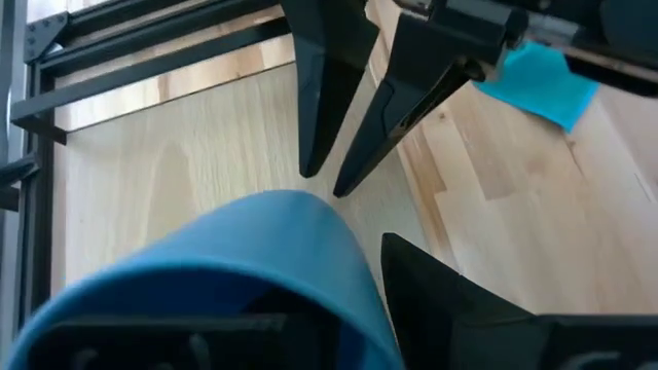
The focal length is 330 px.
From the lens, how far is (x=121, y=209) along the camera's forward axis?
0.628 ft

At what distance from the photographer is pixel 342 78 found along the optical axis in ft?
0.458

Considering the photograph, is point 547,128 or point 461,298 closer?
point 461,298

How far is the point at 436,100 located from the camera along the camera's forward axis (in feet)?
0.430

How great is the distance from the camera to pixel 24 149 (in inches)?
14.84

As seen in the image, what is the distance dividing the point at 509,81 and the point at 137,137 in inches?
12.70

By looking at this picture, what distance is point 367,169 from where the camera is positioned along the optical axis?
5.23 inches

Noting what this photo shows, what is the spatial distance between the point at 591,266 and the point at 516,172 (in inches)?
3.88

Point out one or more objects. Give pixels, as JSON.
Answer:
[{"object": "small blue cup", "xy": [206, 283]}]

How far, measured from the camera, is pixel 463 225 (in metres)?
0.302

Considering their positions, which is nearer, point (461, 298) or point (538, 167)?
point (461, 298)

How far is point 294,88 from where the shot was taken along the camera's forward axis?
19.8cm

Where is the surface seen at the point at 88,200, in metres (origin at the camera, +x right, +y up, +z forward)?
(-0.144, -0.007, 0.196)

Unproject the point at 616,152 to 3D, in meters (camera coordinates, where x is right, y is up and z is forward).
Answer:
(0.258, 0.033, 0.299)

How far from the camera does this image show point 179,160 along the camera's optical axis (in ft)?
0.640

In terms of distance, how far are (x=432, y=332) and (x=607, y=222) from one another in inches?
12.25

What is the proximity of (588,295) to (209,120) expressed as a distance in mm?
322

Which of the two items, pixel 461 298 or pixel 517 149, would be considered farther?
pixel 517 149
